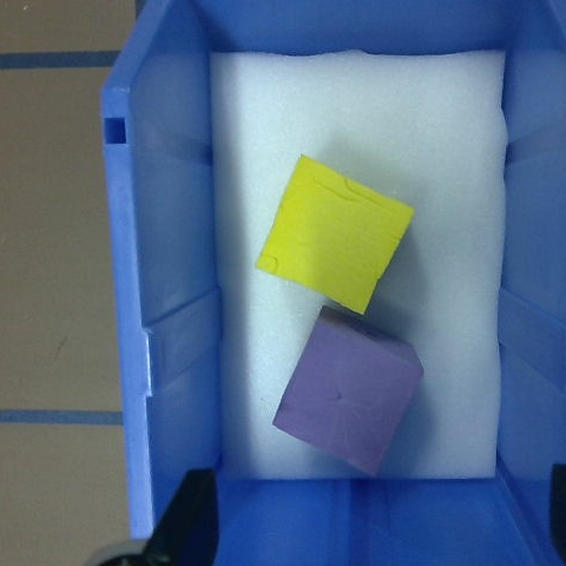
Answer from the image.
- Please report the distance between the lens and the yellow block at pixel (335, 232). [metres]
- ~0.266 metres.
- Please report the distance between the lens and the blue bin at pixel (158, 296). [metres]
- ~0.248 metres.
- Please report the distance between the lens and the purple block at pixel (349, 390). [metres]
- ~0.274 metres.
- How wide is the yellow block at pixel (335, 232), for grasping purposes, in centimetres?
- ~6.0 centimetres.
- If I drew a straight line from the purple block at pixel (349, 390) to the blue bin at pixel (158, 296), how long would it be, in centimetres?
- ~10.3 centimetres.
